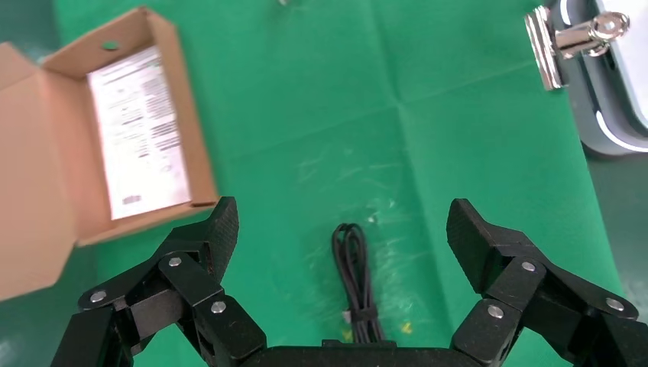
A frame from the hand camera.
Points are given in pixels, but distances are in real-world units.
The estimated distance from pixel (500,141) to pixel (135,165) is 43.2 cm.
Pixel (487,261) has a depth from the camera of 11.8 cm.
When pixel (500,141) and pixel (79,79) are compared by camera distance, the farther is pixel (79,79).
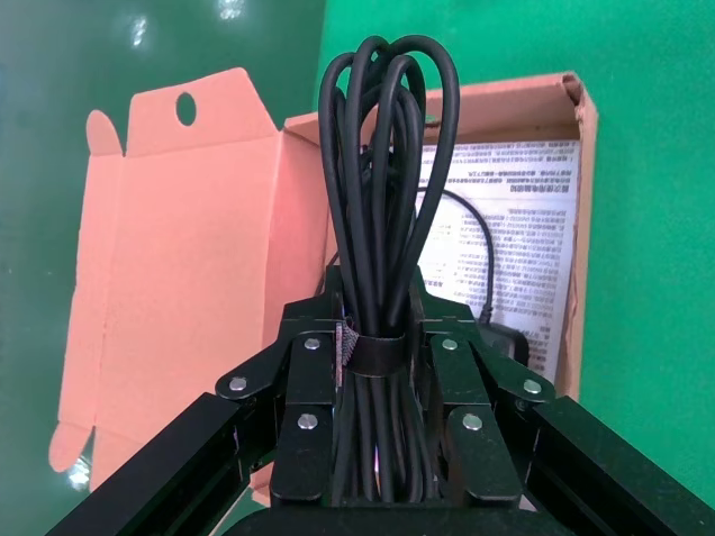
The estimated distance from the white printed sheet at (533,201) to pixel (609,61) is 7.6 cm.
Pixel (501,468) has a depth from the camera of 8.4 cm.
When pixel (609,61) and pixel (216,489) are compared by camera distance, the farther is pixel (609,61).
